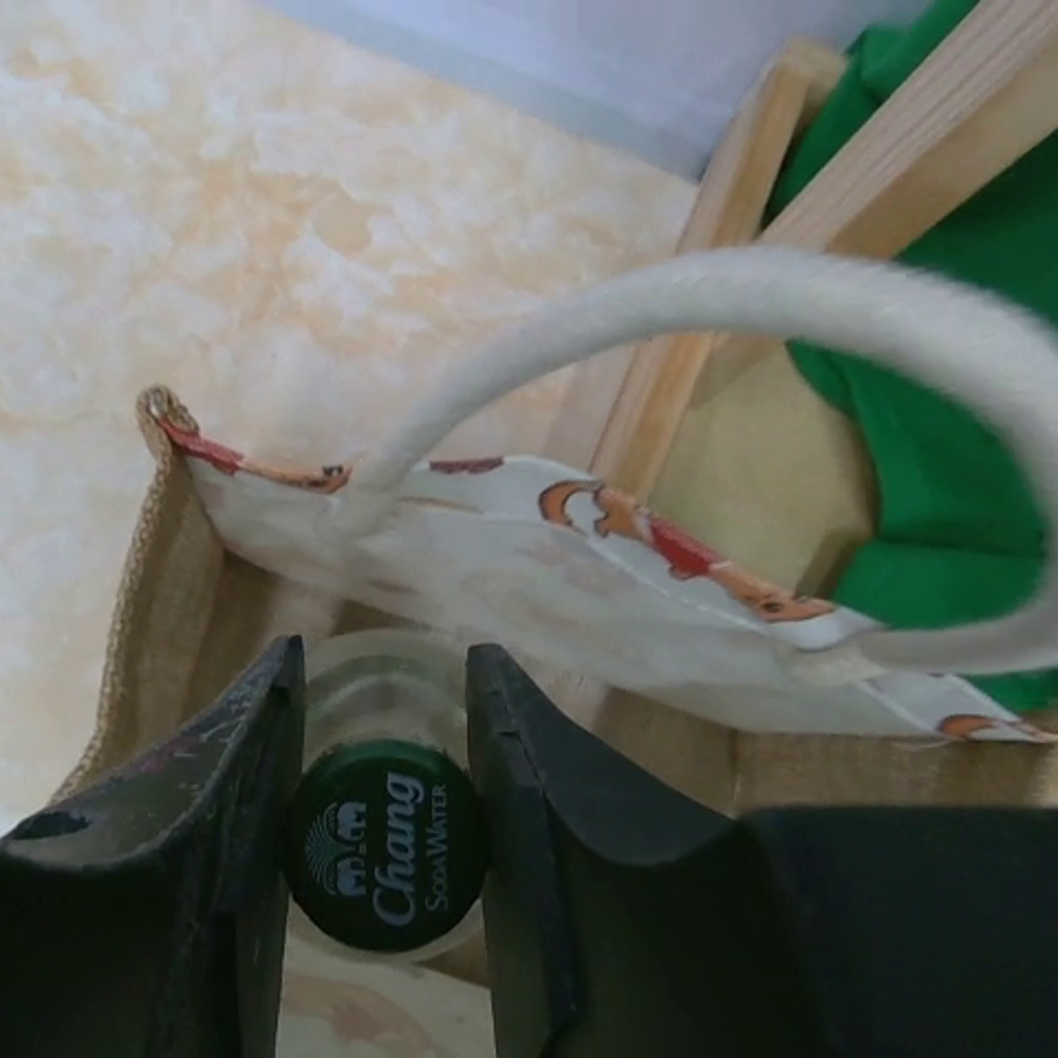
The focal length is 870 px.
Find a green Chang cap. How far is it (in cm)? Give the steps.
Pixel: (386, 832)
Edges: (386, 741), (386, 951)
Size in the image = 951 - 741 = 210 px
Physical size: about 2.5 cm
Depth = focal length * physical size / size in the image = 870 * 2.5 / 210 = 10.4 cm
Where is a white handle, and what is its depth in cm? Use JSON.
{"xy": [940, 331], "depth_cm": 8.7}
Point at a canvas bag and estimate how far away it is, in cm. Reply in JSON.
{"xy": [818, 677], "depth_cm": 20.0}
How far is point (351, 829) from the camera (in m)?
0.108
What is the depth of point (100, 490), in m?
0.321
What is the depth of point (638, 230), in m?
0.368
